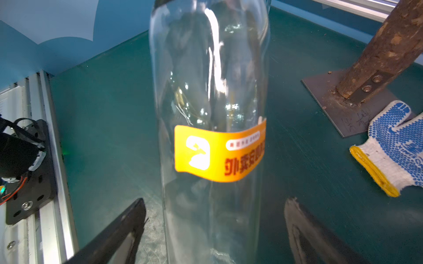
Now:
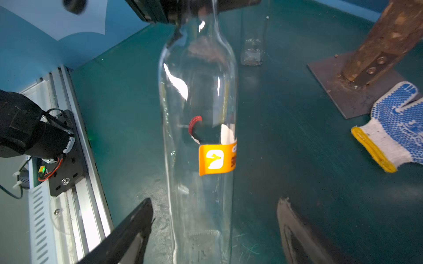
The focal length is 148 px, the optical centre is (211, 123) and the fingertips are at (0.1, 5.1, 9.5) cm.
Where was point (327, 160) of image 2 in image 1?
[327, 182]
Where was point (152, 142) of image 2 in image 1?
[135, 159]
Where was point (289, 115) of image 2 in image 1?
[285, 131]
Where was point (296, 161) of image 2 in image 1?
[294, 182]
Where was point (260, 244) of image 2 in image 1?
out of view
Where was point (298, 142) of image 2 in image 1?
[295, 161]
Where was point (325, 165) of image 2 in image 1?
[325, 188]
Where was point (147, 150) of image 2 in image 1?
[129, 168]
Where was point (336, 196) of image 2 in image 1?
[339, 223]
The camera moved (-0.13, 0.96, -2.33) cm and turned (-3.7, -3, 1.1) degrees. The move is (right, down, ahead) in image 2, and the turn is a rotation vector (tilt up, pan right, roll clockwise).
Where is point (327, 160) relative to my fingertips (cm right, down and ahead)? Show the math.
Match in image 1: (327, 182)
Lens distortion: small, but non-square pixels can throw off triangulation
Estimated depth: about 25.6 cm
Right of the camera: about 20.0 cm
Down from the camera: about 6.1 cm
From the fingertips = (right, down, depth) - fingertips = (20.0, 6.1, 25.6) - (0.1, 5.1, 9.5) = (19.9, 1.0, 16.1) cm
Between the fingers? no
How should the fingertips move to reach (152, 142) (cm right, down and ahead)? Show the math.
Match in image 1: (135, 159)
Lens distortion: small
With the camera's turn undone = (135, 159) rotated by (3.7, 3, -1.1) degrees = (146, 150)
Disparity in y = 150 - 142 = 8 px, too small to triangulate
Estimated depth: about 32.2 cm
Right of the camera: about -12.9 cm
Down from the camera: about 3.9 cm
From the fingertips = (right, down, depth) - fingertips = (-12.9, 3.9, 32.2) - (0.1, 5.1, 9.5) = (-13.0, -1.2, 22.7) cm
Between the fingers? no
